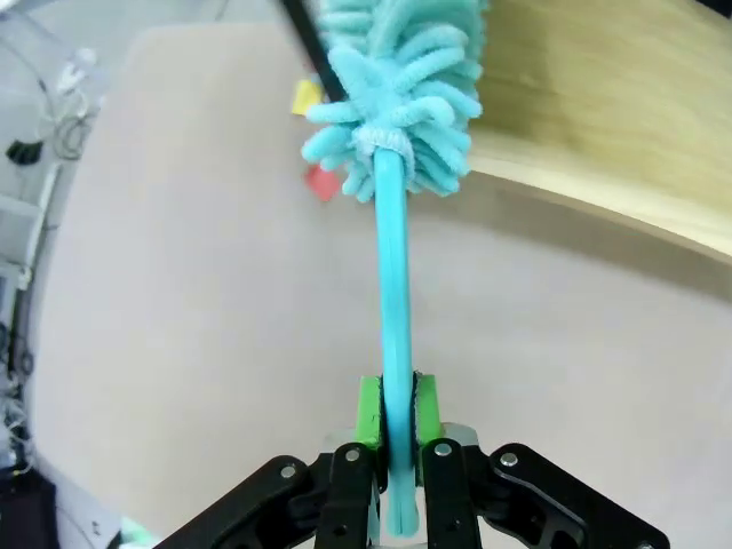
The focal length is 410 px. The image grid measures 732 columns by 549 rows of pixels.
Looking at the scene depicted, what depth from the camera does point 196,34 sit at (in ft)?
1.358

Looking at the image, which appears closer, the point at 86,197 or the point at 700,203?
the point at 700,203

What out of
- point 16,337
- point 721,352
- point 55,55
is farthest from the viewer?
point 55,55

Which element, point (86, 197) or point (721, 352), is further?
point (86, 197)

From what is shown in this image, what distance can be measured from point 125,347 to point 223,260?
0.153 m

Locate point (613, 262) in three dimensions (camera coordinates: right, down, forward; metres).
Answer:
(0.220, -0.017, 0.334)

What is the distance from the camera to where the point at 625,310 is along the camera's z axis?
32.8 cm

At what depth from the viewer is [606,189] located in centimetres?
18.5

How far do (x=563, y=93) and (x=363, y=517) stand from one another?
21.7 centimetres

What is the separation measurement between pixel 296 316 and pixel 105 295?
232 mm

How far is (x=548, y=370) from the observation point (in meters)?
0.333

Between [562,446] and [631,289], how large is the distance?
15.5 centimetres

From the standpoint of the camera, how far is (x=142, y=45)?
427 mm

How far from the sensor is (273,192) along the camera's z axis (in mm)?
380

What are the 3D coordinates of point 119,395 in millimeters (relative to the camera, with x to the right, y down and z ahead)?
(-276, 125, 385)

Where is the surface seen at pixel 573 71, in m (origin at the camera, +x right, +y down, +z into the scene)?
(0.113, -0.118, 0.193)

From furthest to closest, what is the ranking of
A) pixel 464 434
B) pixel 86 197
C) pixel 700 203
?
pixel 86 197, pixel 700 203, pixel 464 434

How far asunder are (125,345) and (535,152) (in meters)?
0.421

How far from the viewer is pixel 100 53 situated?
60.76 inches

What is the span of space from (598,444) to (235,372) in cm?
34.4

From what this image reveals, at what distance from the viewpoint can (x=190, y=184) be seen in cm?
39.3

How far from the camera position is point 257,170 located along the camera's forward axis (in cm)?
38.4

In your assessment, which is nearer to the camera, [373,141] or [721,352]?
[373,141]
